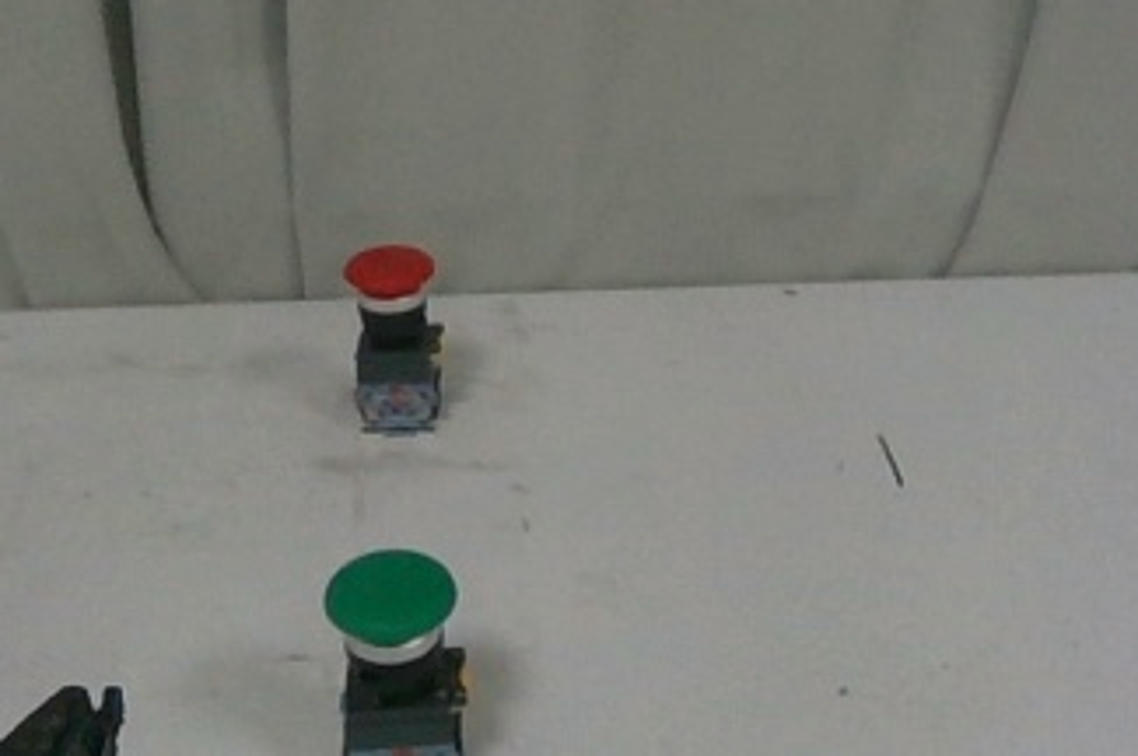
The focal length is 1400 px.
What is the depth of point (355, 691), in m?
0.411
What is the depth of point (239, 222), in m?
0.689
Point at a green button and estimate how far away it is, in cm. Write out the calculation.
Pixel: (390, 600)
Endpoints: (327, 598), (456, 598)
Span in the image = 456 - 327 = 129 px
Physical span: about 3.7 cm
Depth = focal length * physical span / span in the image = 1400 * 3.7 / 129 = 40.2 cm
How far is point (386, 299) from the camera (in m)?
0.577
